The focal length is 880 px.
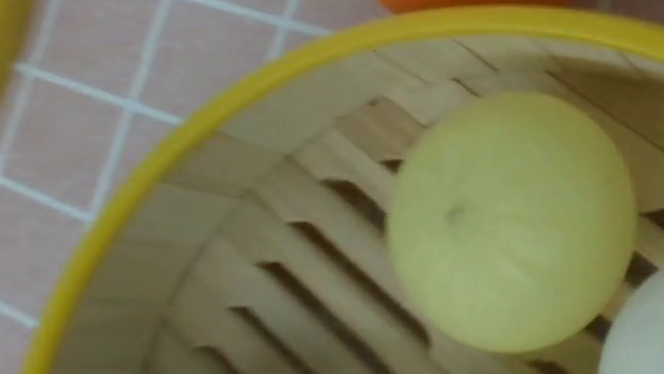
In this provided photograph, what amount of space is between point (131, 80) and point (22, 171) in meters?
0.054

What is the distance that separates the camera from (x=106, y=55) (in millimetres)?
322

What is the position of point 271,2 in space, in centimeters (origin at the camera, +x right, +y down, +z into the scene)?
(-1.9, -5.8, 28.8)

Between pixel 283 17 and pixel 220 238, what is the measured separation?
0.260 ft

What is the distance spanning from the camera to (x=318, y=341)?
22.6 cm

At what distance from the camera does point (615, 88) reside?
0.197 m

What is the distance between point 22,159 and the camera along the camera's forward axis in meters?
0.333

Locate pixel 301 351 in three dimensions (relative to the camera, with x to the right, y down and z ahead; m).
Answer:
(-0.008, 0.042, 0.228)

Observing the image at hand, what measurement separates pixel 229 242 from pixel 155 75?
0.091 metres

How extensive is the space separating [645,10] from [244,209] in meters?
0.124

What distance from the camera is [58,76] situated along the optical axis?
0.328 metres

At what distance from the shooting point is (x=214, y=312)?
0.798 feet

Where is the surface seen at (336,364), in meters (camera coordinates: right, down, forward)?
(0.001, 0.045, 0.222)

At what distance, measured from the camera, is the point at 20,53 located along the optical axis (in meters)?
0.335

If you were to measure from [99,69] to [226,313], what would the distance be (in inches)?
4.78

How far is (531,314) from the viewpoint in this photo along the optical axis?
0.170m

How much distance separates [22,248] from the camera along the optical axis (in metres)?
0.329

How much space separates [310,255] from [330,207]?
0.014 meters
